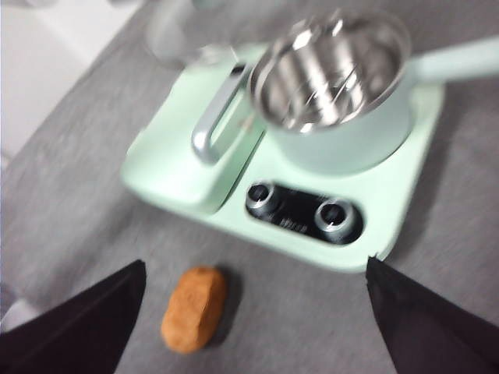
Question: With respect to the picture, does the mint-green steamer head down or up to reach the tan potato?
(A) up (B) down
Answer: (B)

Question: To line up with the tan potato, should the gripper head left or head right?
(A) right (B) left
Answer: (B)

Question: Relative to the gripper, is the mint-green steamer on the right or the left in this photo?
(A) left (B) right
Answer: (A)

